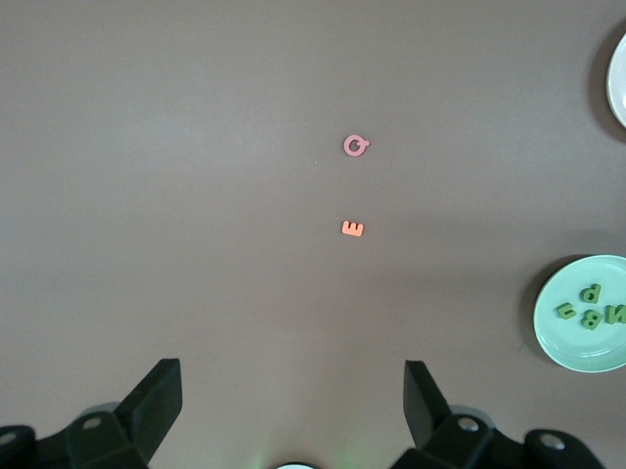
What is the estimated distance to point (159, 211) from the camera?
634 mm

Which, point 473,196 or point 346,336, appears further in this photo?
point 346,336

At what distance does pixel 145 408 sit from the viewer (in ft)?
0.39

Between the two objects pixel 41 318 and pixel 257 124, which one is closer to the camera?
pixel 257 124

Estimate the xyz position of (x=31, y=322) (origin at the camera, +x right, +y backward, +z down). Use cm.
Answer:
(-51.6, -68.1, 15.3)

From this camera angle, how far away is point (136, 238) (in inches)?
25.38

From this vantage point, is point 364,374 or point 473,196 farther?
point 364,374

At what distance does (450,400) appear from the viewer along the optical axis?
66.7 cm

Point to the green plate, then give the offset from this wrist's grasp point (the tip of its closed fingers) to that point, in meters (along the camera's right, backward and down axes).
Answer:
(555, 338), offset (0.413, -0.470, 0.107)

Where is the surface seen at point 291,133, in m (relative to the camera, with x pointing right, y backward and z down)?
(-0.038, -0.602, -0.167)

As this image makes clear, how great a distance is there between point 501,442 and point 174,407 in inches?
4.51

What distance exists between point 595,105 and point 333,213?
43.2 cm

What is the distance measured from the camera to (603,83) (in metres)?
0.57

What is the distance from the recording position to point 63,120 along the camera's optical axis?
24.24 inches

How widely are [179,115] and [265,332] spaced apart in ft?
1.28

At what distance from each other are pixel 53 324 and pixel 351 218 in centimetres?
57.0

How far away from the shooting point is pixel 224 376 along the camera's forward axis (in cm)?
68.1

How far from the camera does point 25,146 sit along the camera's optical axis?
24.64 inches
